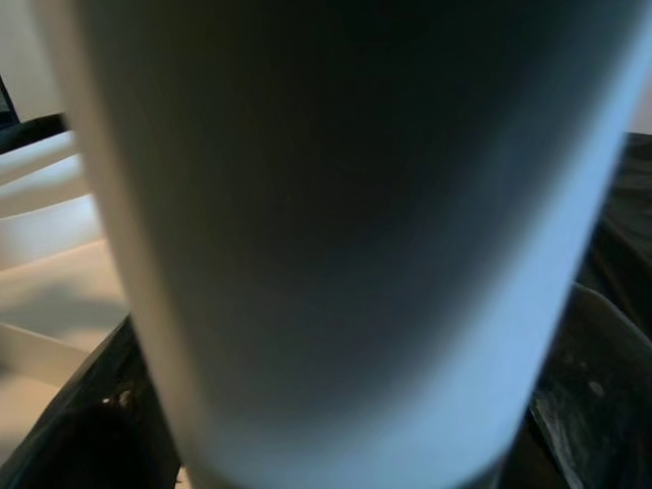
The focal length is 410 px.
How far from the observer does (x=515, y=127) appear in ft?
0.202

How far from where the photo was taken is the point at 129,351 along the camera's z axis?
0.212 feet

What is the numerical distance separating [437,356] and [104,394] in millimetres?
48

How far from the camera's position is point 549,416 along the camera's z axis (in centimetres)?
6.1

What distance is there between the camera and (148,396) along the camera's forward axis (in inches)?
2.40

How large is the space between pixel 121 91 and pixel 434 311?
0.050 meters

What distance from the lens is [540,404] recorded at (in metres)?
0.061

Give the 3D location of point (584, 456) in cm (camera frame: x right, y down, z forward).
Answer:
(3.8, 3.2, 6.0)

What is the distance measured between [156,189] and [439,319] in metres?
0.041

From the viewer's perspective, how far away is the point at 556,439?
0.062m

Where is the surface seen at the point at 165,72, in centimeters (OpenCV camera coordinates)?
(-2.0, -2.1, 5.0)

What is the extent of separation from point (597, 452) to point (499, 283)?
2.8cm

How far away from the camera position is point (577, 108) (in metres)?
0.087

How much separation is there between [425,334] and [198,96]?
0.142 ft

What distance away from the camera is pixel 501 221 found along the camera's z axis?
0.198 ft

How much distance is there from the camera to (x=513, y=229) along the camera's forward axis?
62mm

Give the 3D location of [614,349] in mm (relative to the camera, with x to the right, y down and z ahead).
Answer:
(40, 15, 56)

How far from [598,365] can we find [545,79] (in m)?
0.044
